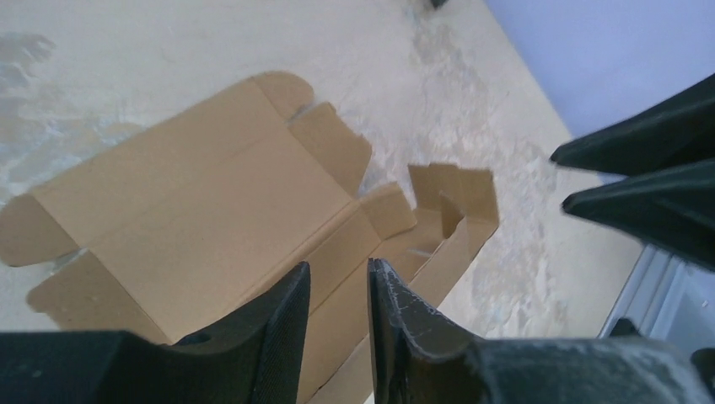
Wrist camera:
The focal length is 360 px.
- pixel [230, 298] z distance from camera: 263 millimeters
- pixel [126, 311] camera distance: 232 millimeters
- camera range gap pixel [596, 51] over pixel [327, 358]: 217 millimeters
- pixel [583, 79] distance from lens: 527 millimeters
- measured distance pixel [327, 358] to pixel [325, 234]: 99 millimeters
